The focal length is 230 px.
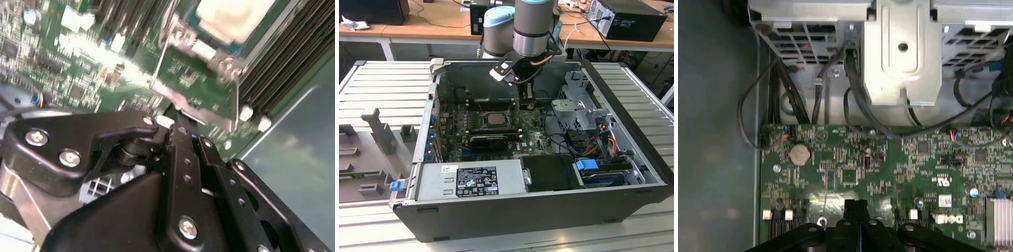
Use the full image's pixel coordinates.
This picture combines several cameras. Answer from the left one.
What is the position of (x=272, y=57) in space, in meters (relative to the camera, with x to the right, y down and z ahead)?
(0.082, -0.053, 0.180)

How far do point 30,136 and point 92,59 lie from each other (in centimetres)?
13.0

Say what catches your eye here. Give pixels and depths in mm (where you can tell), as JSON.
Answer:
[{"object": "cpu cover", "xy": [192, 105]}, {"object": "board", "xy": [189, 76], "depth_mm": 191}]

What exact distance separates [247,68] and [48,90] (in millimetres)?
167

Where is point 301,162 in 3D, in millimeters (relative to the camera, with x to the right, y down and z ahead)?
(134, 37, 231)

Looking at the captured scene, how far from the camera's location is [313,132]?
206 mm

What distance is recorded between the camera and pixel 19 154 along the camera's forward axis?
2.48 inches

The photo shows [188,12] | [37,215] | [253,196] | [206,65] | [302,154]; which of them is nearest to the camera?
[37,215]

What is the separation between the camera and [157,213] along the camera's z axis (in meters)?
0.069

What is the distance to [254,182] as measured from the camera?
0.109 metres

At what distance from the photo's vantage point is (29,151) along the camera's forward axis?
0.063 m

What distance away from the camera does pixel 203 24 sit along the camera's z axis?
16.4 cm

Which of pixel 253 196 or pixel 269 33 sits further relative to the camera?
pixel 269 33

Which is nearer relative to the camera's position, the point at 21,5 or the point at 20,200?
the point at 20,200

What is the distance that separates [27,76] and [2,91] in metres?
0.040

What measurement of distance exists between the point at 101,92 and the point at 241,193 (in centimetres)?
14.8

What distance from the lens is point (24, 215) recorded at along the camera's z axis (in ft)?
0.217

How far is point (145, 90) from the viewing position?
0.198 metres
